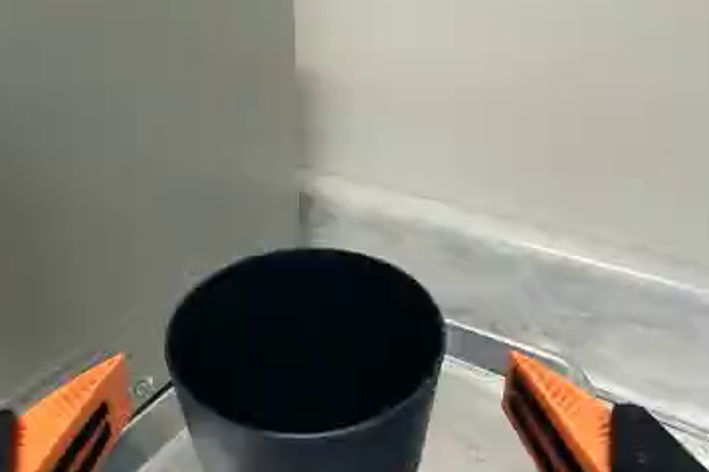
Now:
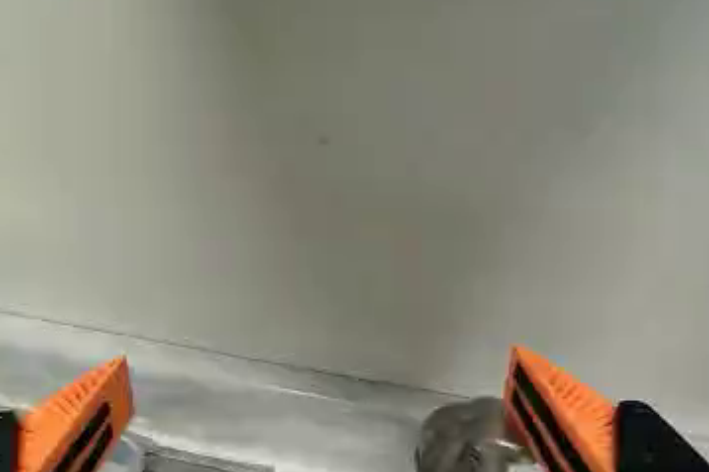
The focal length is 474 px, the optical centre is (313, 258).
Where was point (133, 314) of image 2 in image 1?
[599, 199]
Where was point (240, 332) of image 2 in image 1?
out of view
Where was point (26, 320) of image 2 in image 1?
[426, 199]
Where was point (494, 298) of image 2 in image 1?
out of view
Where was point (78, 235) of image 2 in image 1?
[583, 75]
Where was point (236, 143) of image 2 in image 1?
out of view
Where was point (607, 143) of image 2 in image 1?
out of view
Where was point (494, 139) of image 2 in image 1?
out of view
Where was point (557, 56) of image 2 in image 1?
out of view
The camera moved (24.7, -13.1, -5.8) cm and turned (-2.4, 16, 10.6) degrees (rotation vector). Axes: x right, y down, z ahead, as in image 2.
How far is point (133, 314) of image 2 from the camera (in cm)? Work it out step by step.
Match in image 1: (599, 199)
Lens distortion: small
Without the rotation = (599, 199) rotated by (2.4, -16, -10.6) degrees = (428, 151)
Parallax in x = 428 - 133 = 295 px
Pixels from centre = 428 - 313 = 115 px
Depth = (focal length * move right - pixels from centre * move ahead) / parallax = (474 * 24.7 - 115 * (-5.8)) / 295 = (11707.8 - (-667)) / 295 = 12374.8 / 295 = 41.9 cm
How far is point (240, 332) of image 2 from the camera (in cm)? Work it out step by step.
Match in image 1: out of view, so can't triangulate
Estimated depth ≈ 40.0 cm
